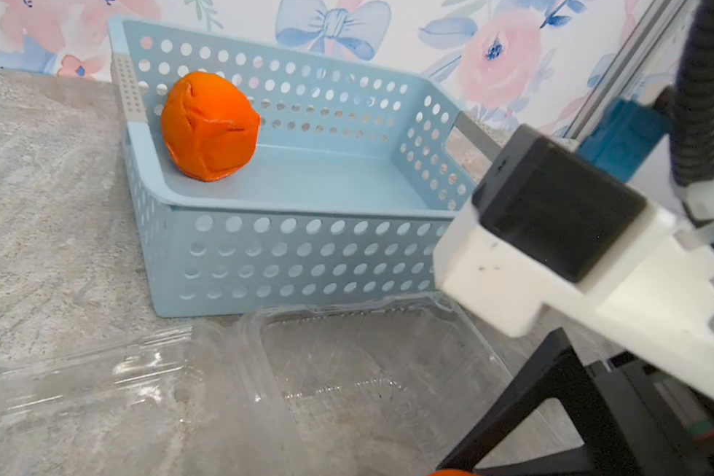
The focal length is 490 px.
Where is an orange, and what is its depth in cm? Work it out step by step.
Position in the image: (210, 116)
Edge pixels: (169, 151), (247, 98)
Apparent size = sqrt((247 - 169)^2 + (151 - 98)^2) = 94 px
Real size ≈ 6.8 cm
Distance = focal length * real size / apparent size = 490 * 6.8 / 94 = 35.4 cm
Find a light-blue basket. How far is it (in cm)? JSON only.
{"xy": [322, 226], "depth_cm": 26.2}
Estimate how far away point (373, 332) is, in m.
0.32
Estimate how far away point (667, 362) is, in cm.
11.2
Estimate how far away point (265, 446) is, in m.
0.24
